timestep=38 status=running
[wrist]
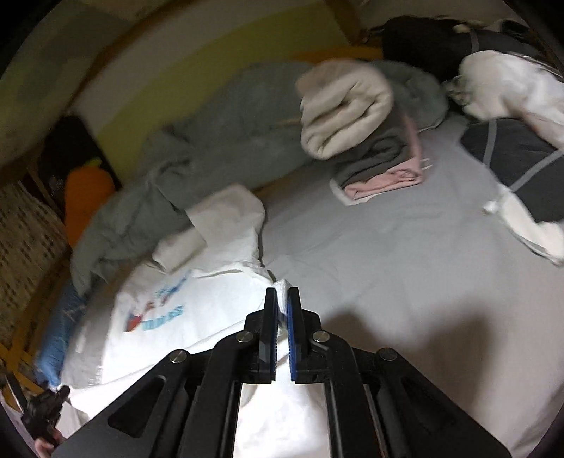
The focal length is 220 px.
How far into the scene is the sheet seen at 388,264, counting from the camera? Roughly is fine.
roughly 206 mm
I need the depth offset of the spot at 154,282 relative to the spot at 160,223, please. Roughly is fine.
roughly -160 mm
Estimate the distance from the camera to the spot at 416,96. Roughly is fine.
roughly 338 mm
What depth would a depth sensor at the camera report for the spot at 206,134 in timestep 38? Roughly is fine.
roughly 701 mm
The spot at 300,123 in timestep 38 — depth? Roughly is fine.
roughly 474 mm
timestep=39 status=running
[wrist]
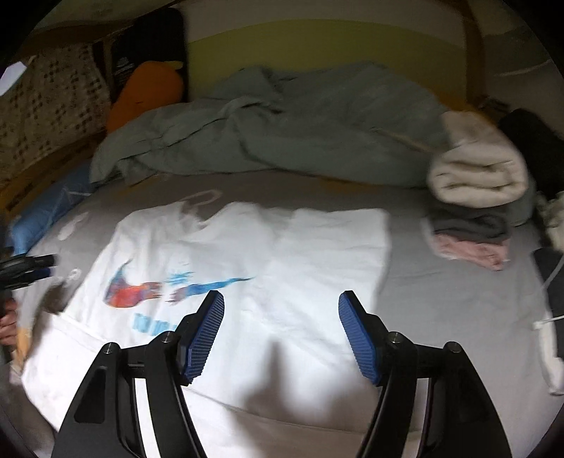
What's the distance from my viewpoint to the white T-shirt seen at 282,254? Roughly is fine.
roughly 264 mm
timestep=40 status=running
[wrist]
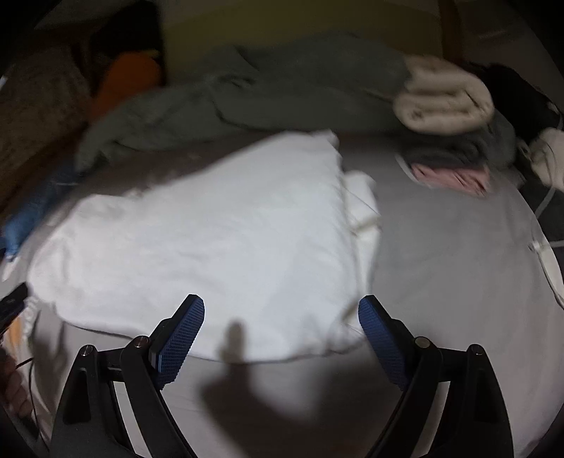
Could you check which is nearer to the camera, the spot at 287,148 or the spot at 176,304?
the spot at 176,304
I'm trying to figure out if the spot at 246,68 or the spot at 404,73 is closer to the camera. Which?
the spot at 404,73
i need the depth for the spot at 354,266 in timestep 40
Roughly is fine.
roughly 146 mm
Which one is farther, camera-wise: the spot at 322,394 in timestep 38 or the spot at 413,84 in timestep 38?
the spot at 413,84 in timestep 38
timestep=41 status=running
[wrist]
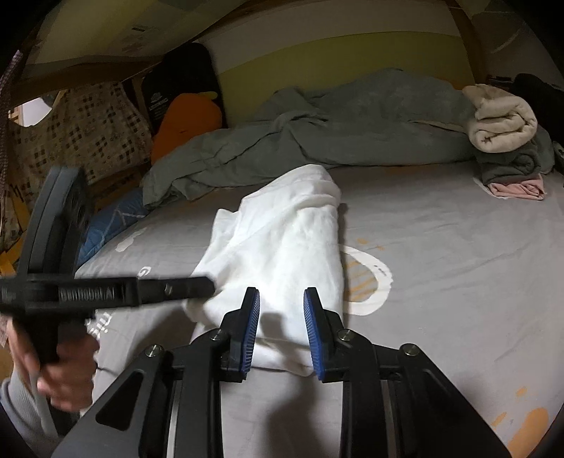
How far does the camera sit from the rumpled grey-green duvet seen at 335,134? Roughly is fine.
roughly 501 mm
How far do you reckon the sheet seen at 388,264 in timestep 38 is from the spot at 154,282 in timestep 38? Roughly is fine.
roughly 445 mm
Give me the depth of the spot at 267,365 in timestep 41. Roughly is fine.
roughly 127 mm
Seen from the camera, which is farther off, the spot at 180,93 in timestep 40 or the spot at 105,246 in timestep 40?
the spot at 180,93 in timestep 40
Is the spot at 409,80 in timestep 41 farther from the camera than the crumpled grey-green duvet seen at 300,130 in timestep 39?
yes
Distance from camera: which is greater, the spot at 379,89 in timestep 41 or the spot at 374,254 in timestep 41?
the spot at 379,89 in timestep 41
